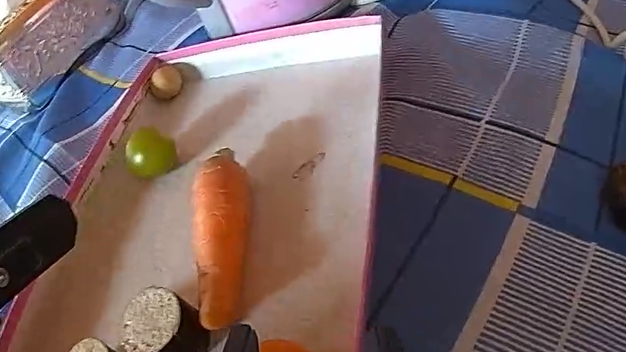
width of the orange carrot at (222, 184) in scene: 26 millimetres
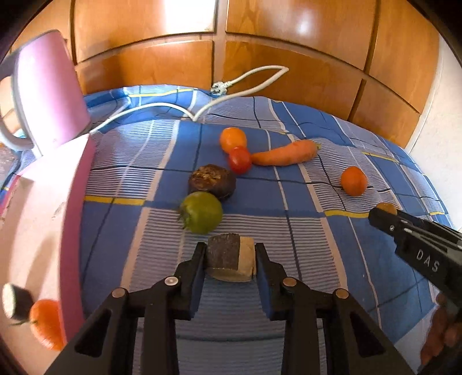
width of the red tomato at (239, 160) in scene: 24 millimetres
